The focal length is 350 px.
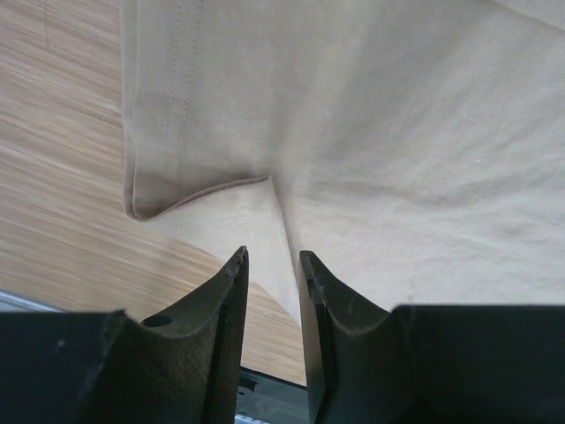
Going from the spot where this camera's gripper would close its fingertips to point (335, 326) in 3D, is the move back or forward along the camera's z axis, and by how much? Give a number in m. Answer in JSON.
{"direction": "back", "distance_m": 0.080}

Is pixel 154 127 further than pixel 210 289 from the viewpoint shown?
Yes

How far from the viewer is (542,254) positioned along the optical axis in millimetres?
174

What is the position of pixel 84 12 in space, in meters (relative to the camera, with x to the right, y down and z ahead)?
(-0.076, -0.077, 0.130)

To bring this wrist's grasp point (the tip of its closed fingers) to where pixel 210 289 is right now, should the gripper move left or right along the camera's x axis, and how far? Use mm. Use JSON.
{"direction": "left", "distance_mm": 18}

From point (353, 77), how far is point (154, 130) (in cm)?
9.2

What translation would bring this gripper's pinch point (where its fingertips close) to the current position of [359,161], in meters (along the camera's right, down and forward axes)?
(0.037, -0.042, 0.006)

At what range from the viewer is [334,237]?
189mm

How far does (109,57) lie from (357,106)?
103 millimetres

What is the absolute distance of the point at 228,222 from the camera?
189mm

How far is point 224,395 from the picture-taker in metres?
0.081

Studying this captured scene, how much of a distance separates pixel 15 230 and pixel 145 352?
24.7cm

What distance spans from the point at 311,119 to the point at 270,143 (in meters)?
0.022

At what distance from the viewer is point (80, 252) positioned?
0.234m

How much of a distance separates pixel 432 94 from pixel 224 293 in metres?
0.105

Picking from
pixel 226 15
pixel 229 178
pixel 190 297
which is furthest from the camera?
pixel 229 178

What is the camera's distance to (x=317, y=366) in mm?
81

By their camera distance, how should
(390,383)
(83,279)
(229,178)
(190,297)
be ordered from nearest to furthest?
1. (390,383)
2. (190,297)
3. (229,178)
4. (83,279)

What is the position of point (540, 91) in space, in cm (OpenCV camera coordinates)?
(9.3, -4.4, 12.4)

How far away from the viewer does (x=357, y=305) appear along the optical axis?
0.087 meters

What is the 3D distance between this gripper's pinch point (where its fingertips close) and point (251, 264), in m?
0.065

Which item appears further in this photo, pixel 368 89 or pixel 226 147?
pixel 226 147

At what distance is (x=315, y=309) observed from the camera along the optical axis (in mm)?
85

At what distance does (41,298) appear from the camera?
286 mm

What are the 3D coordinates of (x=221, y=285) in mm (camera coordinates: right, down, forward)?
(-18, 21, 102)

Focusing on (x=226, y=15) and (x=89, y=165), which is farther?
(x=89, y=165)
